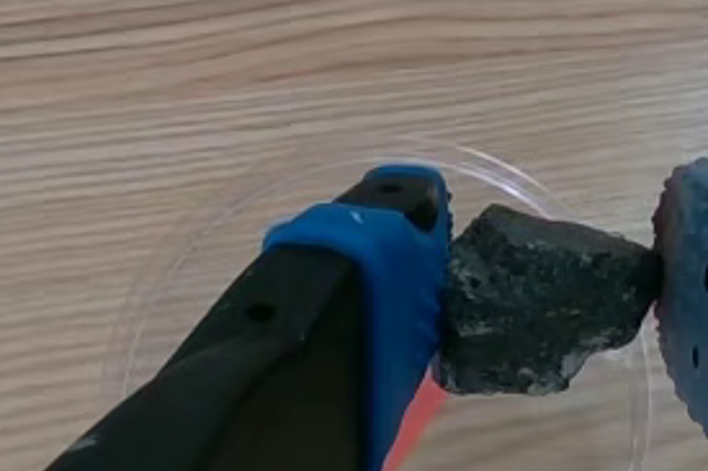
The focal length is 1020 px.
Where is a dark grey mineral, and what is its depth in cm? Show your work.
Pixel: (544, 294)
Opposite edges: (447, 295), (640, 325)
Size in pixels = √((640 - 447)² + (325 - 295)²) = 195 px
True size ≈ 2.8 cm
Distance from the camera = focal length · true size / size in pixels = 1020 · 2.8 / 195 = 14.6 cm
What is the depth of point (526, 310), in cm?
14.1
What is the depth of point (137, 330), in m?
0.190
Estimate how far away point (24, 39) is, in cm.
21.5
